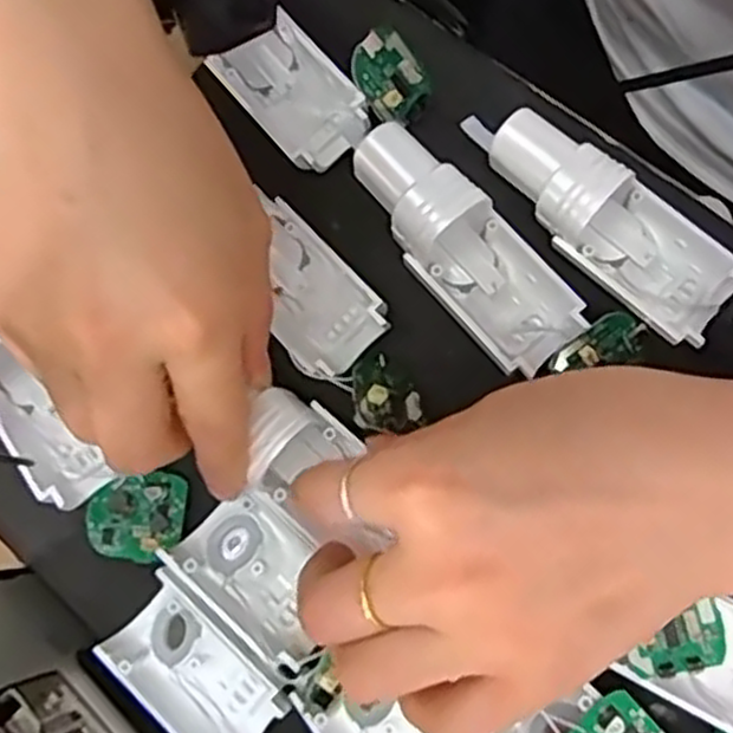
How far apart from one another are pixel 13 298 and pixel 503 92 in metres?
0.183

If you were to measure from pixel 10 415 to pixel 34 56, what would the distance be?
141 mm

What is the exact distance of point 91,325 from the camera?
0.693 feet

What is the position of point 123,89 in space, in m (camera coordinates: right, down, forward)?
(-0.059, -0.069, 0.211)

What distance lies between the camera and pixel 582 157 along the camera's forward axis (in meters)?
0.260

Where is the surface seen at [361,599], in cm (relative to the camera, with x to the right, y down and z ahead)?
(0.0, 5.5, 21.0)

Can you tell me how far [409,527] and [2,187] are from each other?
12.9 cm

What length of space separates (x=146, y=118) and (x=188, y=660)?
0.169m

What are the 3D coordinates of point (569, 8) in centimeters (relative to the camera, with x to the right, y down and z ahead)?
(11.4, -20.1, 45.5)

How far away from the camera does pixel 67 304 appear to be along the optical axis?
0.211 m

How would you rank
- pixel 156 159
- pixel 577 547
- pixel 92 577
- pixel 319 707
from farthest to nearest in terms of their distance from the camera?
pixel 92 577, pixel 319 707, pixel 156 159, pixel 577 547

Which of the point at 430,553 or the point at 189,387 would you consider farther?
the point at 189,387

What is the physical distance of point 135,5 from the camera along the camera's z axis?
0.713ft

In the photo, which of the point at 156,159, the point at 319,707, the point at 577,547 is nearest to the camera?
the point at 577,547

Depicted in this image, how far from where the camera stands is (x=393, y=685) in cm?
21.4

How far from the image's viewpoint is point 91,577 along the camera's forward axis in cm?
30.7

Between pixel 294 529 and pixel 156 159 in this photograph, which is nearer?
pixel 156 159

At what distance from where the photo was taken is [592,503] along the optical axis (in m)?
0.193

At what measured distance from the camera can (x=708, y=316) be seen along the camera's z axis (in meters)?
0.277

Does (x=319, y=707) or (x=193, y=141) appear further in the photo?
(x=319, y=707)

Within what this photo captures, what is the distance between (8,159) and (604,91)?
33.3 cm

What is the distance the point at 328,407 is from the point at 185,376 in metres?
0.066

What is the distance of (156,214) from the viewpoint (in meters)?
0.213
